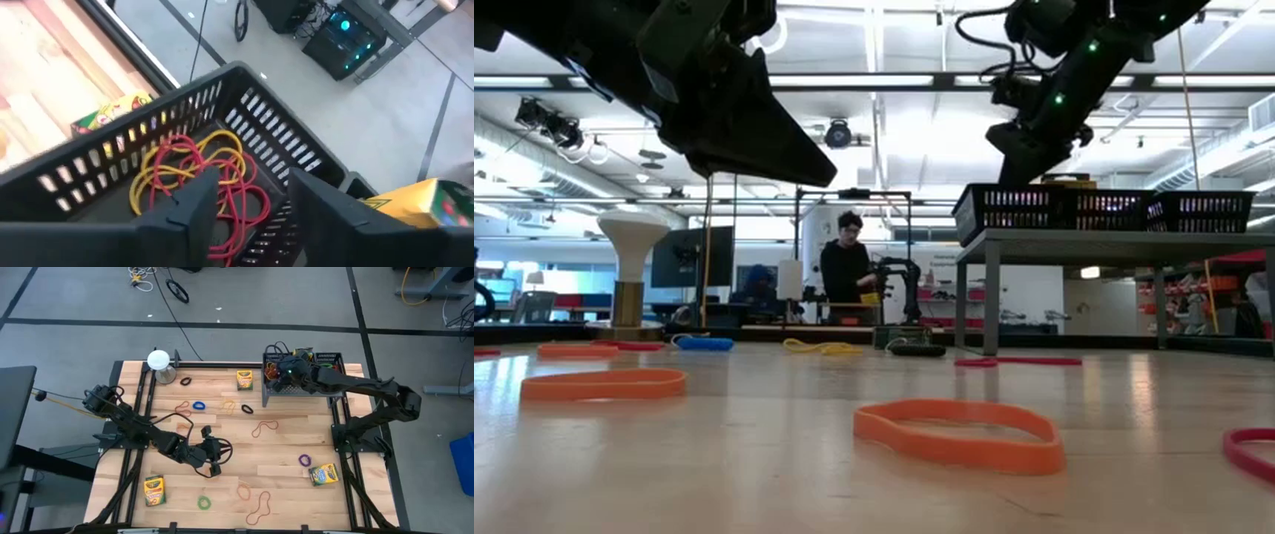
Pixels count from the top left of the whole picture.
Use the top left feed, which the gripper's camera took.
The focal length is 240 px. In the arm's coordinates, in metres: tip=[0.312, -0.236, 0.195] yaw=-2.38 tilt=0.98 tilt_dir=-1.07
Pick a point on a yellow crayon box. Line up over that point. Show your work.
Yellow crayon box: pixel (426, 200)
Going straight down, the gripper lands at: (176, 243)
Error right in the picture ≈ 0.076 m
Error up in the picture ≈ -0.009 m, ignoring height (the point only appears above the landing spot because of the viewpoint)
Picture right, in the arm's axes = (cos(yaw), sin(yaw)) = (cos(-2.38), sin(-2.38)) = (-0.724, -0.690)
Picture up, in the arm's axes = (-sin(yaw), cos(yaw)) = (0.690, -0.724)
Move = error right × picture right + error up × picture up = 0.076 × (-0.724, -0.690) + (-0.009) × (0.690, -0.724) = (-0.061, -0.046) m
Target = tip + move = (0.312, -0.236) + (-0.061, -0.046) = (0.251, -0.282) m
Length of the move = √((-0.061)² + (-0.046)²) = 0.076 m
Lined up before moving (within 0.02 m)? 0.076 ≥ 0.02, so no
